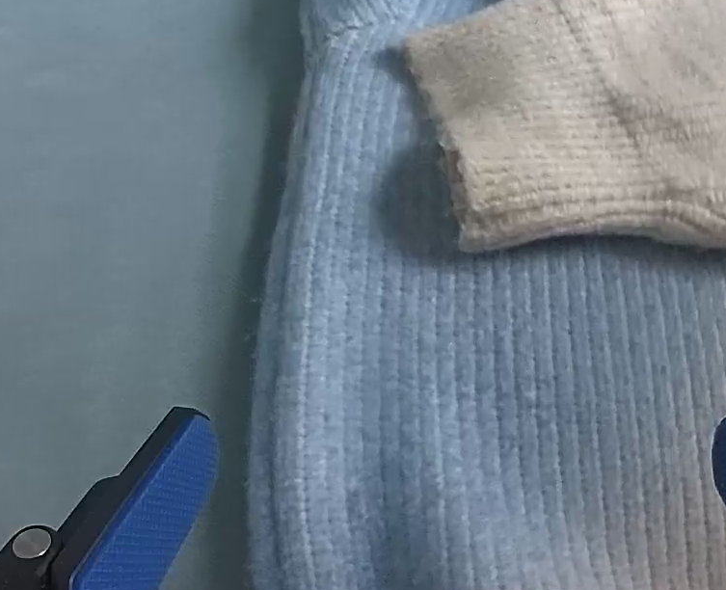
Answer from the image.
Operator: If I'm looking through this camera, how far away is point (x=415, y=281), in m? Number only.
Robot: 0.208
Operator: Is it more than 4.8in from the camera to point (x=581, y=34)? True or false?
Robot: true
